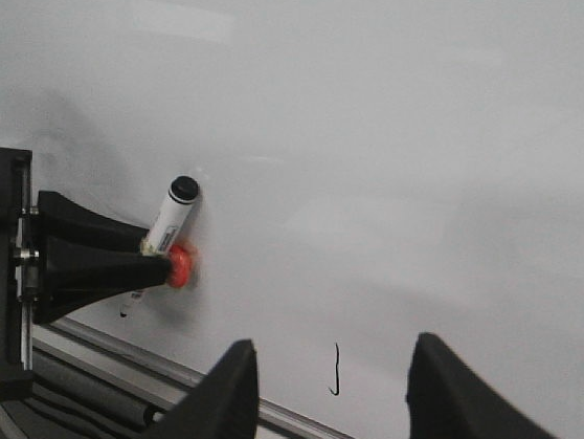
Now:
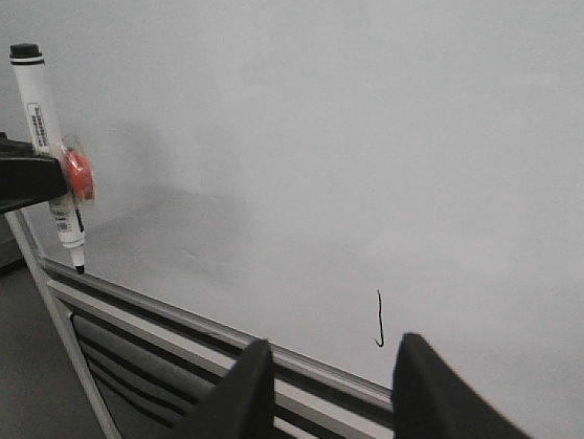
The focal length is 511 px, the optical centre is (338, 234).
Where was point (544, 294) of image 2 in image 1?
[537, 367]
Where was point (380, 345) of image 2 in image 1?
[335, 393]
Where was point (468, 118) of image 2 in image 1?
[468, 177]
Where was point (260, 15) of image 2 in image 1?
[185, 9]
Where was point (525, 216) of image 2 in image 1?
[526, 289]
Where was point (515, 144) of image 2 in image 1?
[524, 213]
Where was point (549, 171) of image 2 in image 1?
[563, 247]
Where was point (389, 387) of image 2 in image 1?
[344, 429]
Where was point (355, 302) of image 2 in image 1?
[308, 347]
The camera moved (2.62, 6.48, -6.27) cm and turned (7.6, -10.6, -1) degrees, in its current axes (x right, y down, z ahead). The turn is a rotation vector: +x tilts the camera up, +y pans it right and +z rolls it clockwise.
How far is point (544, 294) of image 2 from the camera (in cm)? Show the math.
Same point in image 1: (537, 367)
Lens distortion: small
Corrected for the turn = (537, 367) rotated by (-7.6, 10.6, 1) degrees = (666, 465)
Shift in y = 465 − 294 = 171 px
Pixels from centre = 465 − 234 = 231 px
Depth = (focal length × move down − pixels from centre × move ahead) / shift = (511 × 6.48 − 231 × (-6.27)) / 171 = (3311.28 − (-1448.37)) / 171 = 4759.65 / 171 = 27.8 cm
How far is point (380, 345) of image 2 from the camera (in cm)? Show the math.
Same point in image 1: (335, 393)
Lens distortion: small
Corrected for the turn = (335, 393) rotated by (-7.6, 10.6, 1) degrees = (429, 475)
Shift in y = 475 − 345 = 130 px
Pixels from centre = 475 − 234 = 241 px
Depth = (focal length × move down − pixels from centre × move ahead) / shift = (511 × 6.48 − 241 × (-6.27)) / 130 = (3311.28 − (-1511.07)) / 130 = 4822.35 / 130 = 37.1 cm
